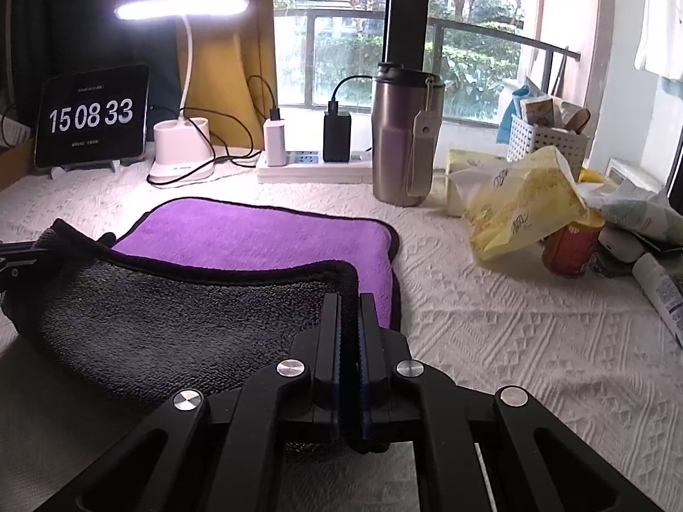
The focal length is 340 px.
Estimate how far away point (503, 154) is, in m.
0.47
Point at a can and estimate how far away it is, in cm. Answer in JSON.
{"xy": [569, 247], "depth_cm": 27.1}
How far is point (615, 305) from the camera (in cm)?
23.7
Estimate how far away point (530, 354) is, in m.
0.20
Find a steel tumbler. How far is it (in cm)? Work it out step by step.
Position in the image: (405, 141)
Edge pixels: (371, 132), (438, 139)
Size in the image = √((438 - 371)² + (139 - 132)²) = 67 px
Actual size ≈ 7.9 cm
Depth = focal length · actual size / size in the image = 340 · 7.9 / 67 = 40.1 cm
